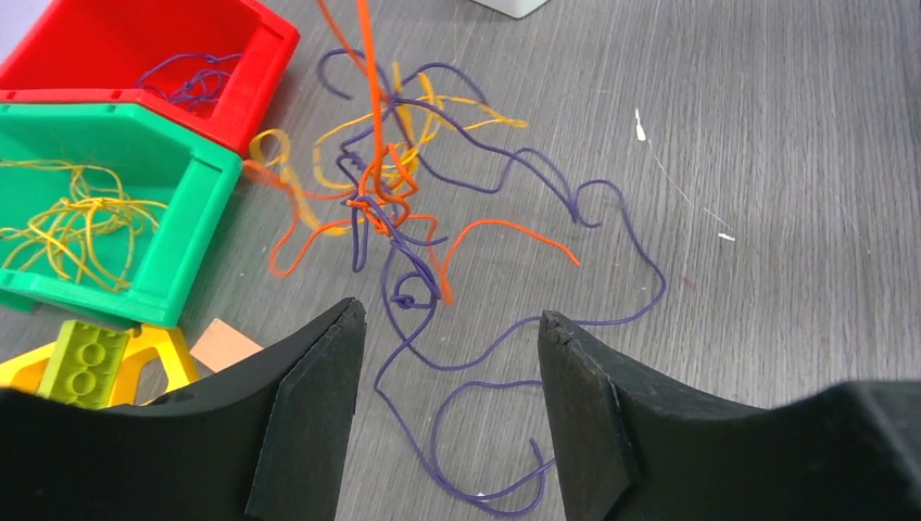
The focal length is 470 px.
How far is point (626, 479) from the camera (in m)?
0.069
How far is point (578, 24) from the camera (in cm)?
34.4
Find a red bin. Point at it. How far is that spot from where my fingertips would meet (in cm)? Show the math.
Where the fingertips would meet: at (450, 319), depth ≈ 14.9 cm
Red bin: at (93, 43), depth ≈ 36.6 cm
Forward = object depth - fingertip depth = 36.6 - 14.9 = 21.7 cm
Right of the fingertips ≈ -28.6 cm
Down from the fingertips ≈ -19.0 cm
Total distance = √(forward² + right² + down²) = √(21.7² + (-28.6)² + (-19.0)²) = 40.6 cm
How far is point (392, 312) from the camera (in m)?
0.274
